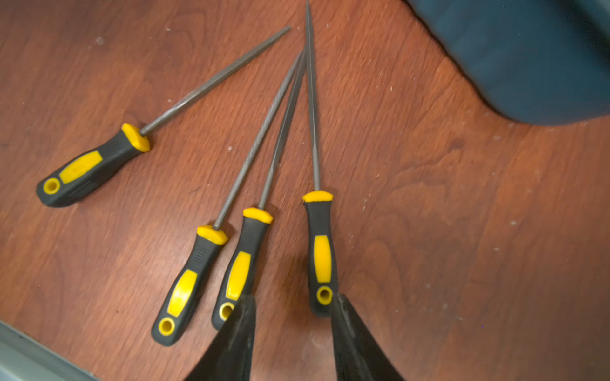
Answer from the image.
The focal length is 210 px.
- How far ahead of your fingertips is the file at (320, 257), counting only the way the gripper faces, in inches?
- The file at (320, 257) is 0.9in ahead.
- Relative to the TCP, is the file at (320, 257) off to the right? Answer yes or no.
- Yes
